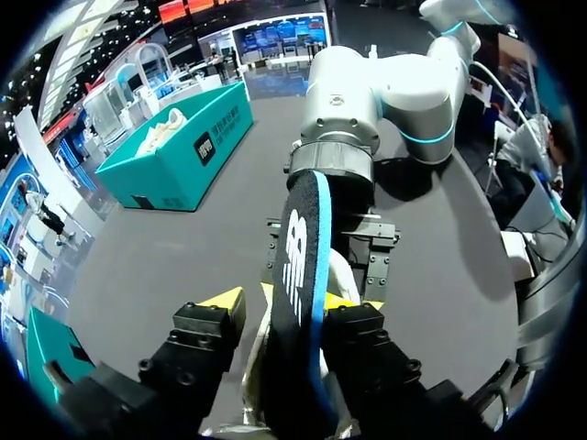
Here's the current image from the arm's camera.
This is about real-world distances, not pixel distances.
How far is the spot at pixel x=194, y=88 to the spot at pixel x=273, y=132? Tell me briefly.
It's about 4.470 m.
does the camera sit more than 0.2 m from the spot at pixel x=264, y=168
yes
If I'm looking through this camera, how far away is the spot at pixel x=155, y=233? Tell me briefly.
0.324 m or so.
If you stretched a string from the spot at pixel x=353, y=94 straight to the spot at pixel x=155, y=233, how long would it be? Tell me briefly.
The distance is about 0.405 m.
I'd like to know the distance between the spot at pixel x=264, y=168 and the spot at pixel x=197, y=211. Tell me briefly.
~0.159 m
What is the distance between the camera and the spot at pixel x=273, y=132? Tell me briefly.
Estimated at 0.486 m.
Need depth of the spot at pixel x=368, y=316 from the camera. Tell me briefly.
The camera is 0.074 m from the spot at pixel x=368, y=316.
